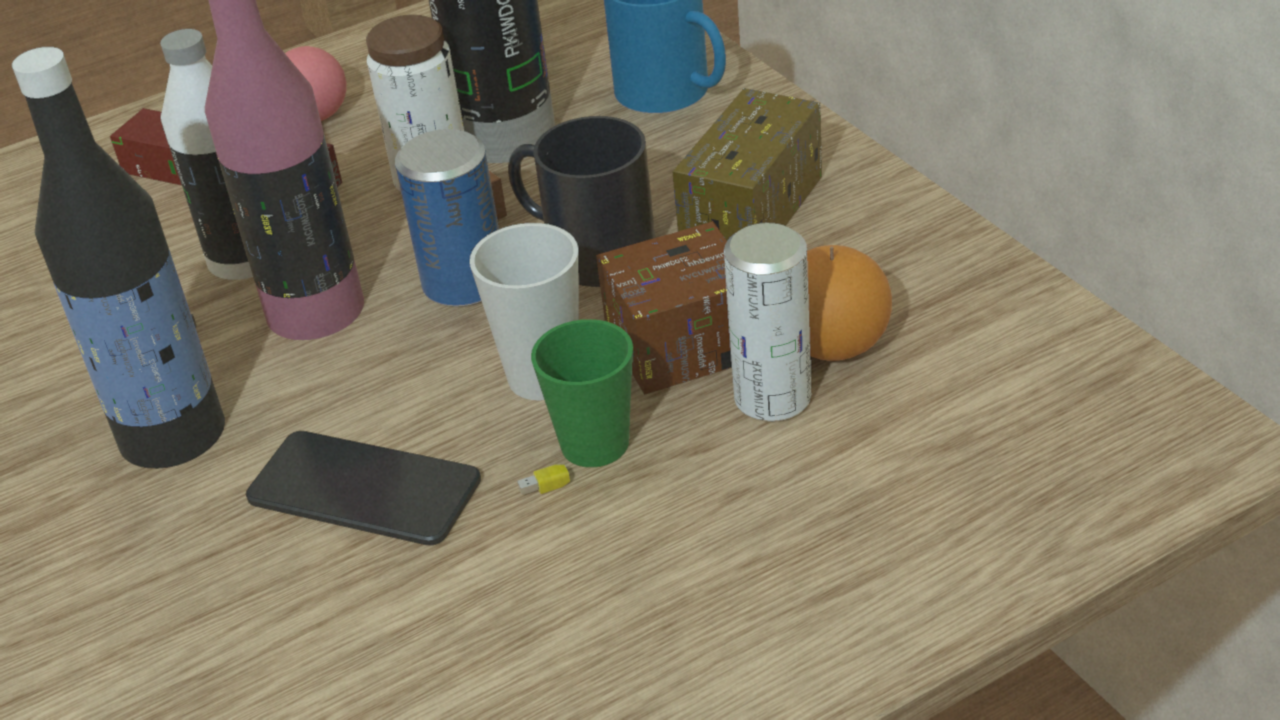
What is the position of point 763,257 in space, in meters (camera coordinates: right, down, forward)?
(0.078, -0.065, 1.071)

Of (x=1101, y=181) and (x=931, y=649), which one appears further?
(x=1101, y=181)

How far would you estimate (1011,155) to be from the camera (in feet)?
5.10

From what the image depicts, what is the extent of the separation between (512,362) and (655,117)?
37.7 cm

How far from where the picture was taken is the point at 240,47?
44.53 inches

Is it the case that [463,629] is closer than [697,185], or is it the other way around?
[463,629]

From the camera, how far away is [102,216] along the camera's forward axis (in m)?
1.05

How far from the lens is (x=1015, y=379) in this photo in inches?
45.76

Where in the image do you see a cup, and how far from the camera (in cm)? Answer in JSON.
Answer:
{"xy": [529, 303], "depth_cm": 112.2}

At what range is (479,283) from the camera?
112.9 cm

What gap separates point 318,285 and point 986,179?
2.243 ft

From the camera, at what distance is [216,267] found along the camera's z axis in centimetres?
133.1

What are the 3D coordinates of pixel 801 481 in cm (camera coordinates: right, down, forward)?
(10.6, 8.0, 110.4)

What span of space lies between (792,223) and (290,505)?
0.46 metres

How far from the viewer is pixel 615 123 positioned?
128.0 centimetres

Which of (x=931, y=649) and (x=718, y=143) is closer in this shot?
(x=931, y=649)

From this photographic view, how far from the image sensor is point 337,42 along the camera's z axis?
5.304 feet

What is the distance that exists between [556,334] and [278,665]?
0.910 feet
